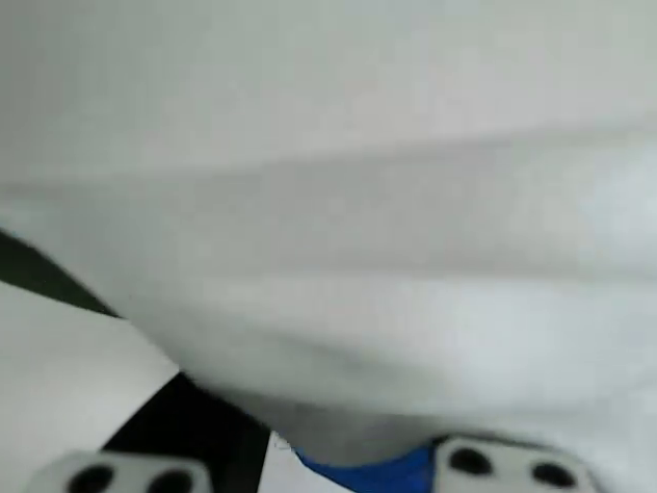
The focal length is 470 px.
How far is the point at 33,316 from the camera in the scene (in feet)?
0.395

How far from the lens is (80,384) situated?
0.450ft

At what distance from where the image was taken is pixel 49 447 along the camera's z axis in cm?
15.3

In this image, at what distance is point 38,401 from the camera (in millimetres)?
141

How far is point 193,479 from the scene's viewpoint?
0.070 meters

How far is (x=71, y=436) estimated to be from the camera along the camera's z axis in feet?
0.492

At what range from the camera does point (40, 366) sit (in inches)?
5.17

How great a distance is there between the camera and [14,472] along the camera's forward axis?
161 millimetres
